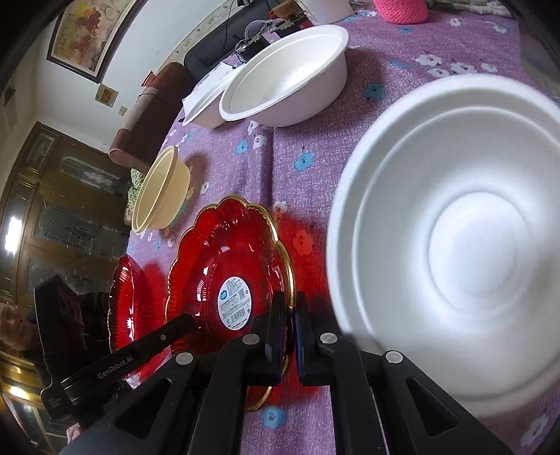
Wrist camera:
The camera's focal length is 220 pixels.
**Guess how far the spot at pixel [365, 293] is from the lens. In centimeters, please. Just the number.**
9.7

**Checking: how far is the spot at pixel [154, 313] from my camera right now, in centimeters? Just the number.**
25.7

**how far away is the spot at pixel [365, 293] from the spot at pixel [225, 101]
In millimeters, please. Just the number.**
234

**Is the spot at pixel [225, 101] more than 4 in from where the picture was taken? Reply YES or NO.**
YES

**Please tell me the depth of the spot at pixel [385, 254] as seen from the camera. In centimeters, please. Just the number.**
10.1

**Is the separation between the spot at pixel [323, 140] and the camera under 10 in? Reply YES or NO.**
YES

